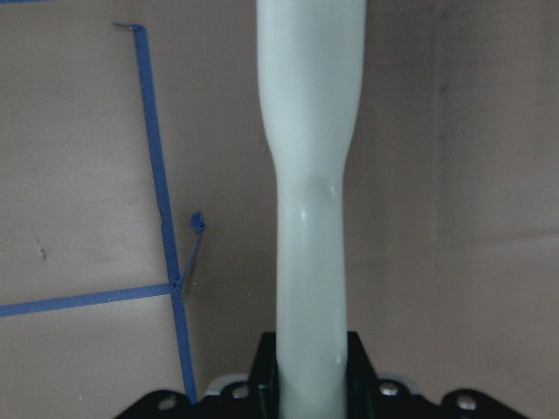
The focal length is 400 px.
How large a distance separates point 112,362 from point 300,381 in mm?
288

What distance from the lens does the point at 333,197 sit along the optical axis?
0.481 feet

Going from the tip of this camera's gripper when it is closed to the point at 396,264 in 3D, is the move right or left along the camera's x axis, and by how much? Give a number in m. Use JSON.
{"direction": "right", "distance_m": 0.095}

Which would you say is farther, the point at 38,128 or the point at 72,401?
the point at 72,401

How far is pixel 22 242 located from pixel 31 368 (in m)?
0.12

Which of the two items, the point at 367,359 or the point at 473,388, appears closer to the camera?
the point at 367,359

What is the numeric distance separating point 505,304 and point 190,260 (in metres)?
0.31

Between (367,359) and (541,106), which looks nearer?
(367,359)

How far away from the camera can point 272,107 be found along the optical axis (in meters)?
0.15

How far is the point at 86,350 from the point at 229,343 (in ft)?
0.41

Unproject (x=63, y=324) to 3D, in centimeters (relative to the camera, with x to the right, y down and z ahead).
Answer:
(-18.9, 9.8, 35.0)

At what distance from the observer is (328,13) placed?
0.14m

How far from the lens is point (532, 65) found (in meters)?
0.35

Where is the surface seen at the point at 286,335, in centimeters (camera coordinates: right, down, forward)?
(0.1, 4.3, 14.0)

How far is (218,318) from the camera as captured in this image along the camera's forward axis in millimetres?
367

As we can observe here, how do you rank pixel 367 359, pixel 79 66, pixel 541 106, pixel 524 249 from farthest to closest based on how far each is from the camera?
pixel 524 249
pixel 541 106
pixel 79 66
pixel 367 359

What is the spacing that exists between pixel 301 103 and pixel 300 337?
8.2 cm

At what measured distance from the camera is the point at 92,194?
13.01 inches

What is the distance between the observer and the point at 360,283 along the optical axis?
37.6 cm

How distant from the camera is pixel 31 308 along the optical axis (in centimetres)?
34.4

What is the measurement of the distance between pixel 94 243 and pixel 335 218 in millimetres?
262

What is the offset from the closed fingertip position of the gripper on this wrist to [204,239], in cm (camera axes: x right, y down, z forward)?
(-7.9, -3.3, 19.0)

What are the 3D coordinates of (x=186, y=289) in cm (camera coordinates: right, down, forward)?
(-8.4, 6.9, 35.8)

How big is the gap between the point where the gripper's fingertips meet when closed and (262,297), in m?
0.21

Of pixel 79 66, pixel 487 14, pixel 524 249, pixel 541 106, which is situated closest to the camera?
pixel 79 66

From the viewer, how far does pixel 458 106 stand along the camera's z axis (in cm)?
35.3

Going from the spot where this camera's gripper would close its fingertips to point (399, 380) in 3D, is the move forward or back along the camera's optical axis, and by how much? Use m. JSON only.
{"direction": "back", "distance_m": 0.046}
